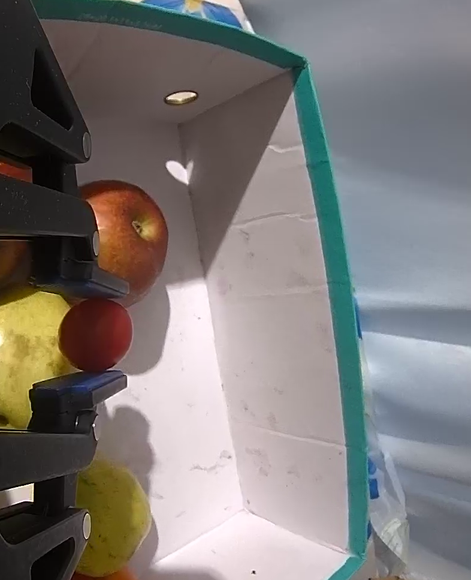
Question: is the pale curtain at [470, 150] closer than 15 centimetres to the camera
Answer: no

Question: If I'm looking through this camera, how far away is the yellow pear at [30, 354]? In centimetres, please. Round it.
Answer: 16 centimetres

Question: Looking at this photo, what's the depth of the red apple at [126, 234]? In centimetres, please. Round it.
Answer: 19 centimetres

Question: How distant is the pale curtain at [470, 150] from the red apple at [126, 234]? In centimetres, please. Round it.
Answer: 24 centimetres

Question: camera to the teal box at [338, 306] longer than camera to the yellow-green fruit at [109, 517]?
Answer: yes

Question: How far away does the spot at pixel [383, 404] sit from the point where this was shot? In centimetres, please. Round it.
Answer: 42 centimetres

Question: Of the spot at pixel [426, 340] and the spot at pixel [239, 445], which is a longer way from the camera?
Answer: the spot at pixel [426, 340]

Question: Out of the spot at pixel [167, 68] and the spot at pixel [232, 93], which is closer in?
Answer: the spot at pixel [167, 68]

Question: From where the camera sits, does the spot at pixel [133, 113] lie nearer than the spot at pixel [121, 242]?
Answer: no

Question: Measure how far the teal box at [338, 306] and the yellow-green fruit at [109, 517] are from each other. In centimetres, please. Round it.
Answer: 15 centimetres

